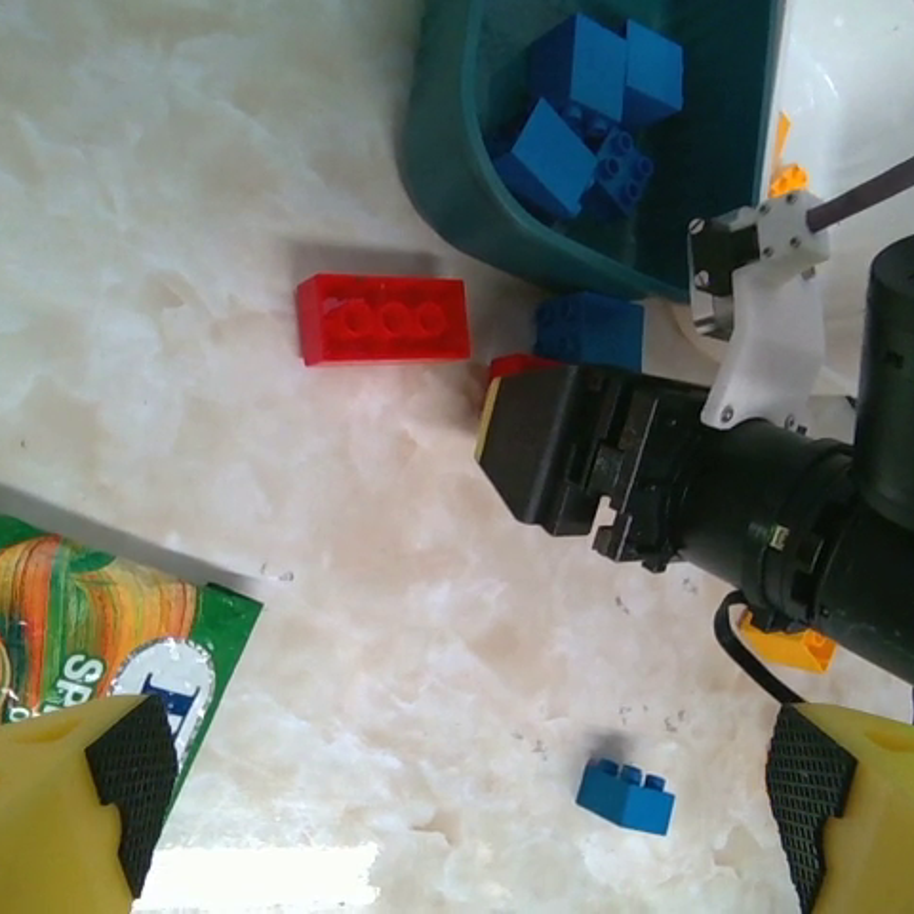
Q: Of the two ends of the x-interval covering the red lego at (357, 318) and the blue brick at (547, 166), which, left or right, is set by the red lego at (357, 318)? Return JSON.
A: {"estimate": "left"}
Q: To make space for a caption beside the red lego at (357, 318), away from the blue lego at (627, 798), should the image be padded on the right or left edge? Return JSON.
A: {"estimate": "left"}
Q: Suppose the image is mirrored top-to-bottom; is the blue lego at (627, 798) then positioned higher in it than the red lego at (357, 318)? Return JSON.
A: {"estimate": "yes"}
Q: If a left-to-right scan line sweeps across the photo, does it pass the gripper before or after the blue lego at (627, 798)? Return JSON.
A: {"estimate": "before"}
